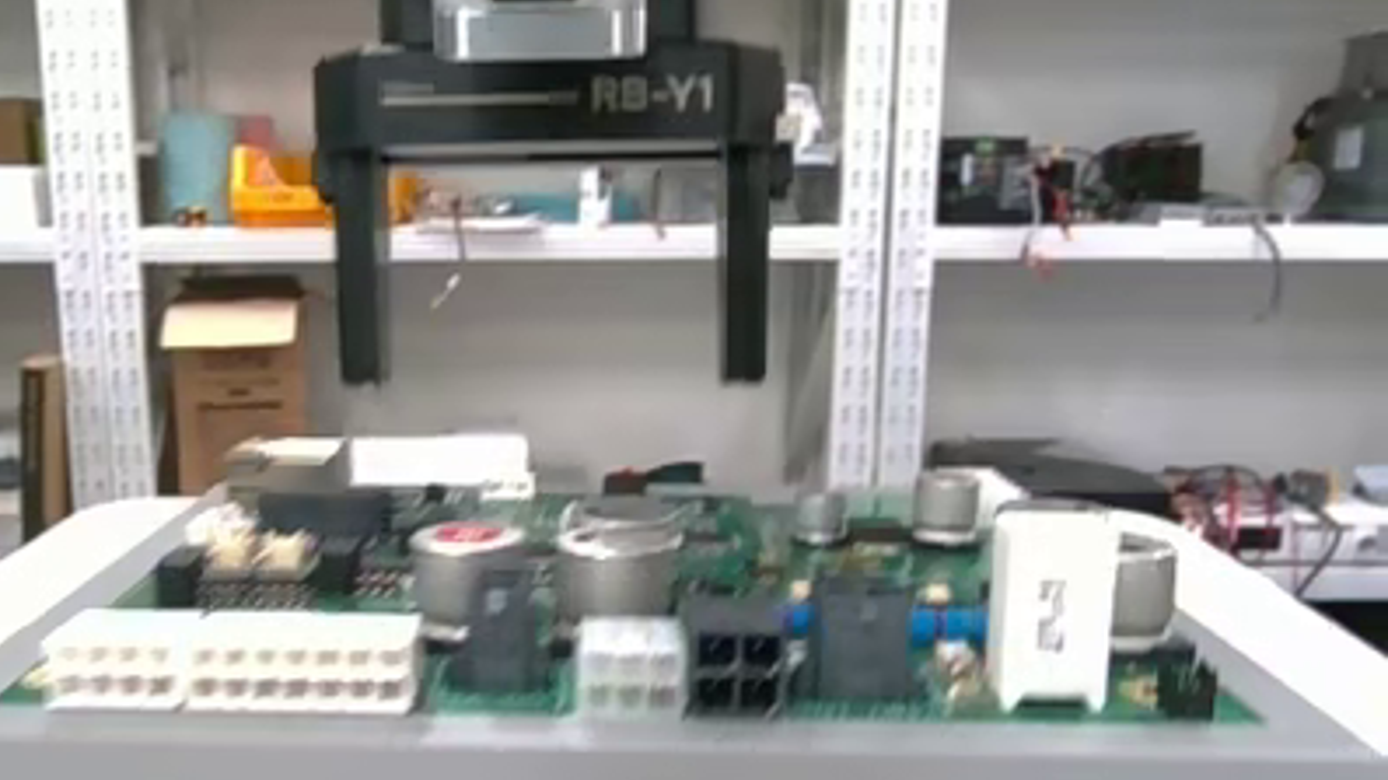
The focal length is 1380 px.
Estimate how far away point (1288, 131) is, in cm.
280.5
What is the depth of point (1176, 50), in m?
2.784
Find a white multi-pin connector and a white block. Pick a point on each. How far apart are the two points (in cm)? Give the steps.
White multi-pin connector: at (638, 673), depth ≈ 19.2 cm
White block: at (1054, 589), depth ≈ 19.0 cm
Difference across the image ≈ 5.9 cm
Depth difference = 19.2 - 19.0 = 0.2 cm
Distance = √(difference across the image² + depth difference²) = √(5.9² + 0.2²) = 5.9 cm
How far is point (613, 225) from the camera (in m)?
2.570
